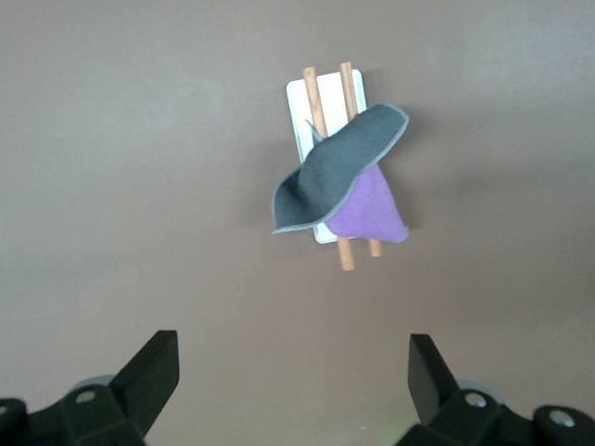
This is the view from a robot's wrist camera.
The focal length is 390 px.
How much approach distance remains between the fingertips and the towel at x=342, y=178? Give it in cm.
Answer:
approximately 28.7 centimetres
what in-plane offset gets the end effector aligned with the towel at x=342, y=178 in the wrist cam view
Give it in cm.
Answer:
3.5 centimetres right, then 7.0 centimetres up
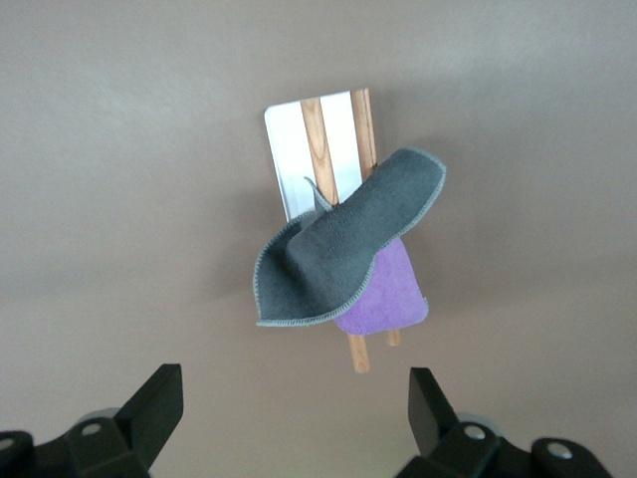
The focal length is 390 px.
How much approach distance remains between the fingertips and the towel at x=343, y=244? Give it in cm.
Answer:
approximately 14.1 centimetres
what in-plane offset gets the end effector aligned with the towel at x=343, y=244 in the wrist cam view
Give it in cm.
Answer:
2.7 centimetres right, then 4.9 centimetres up
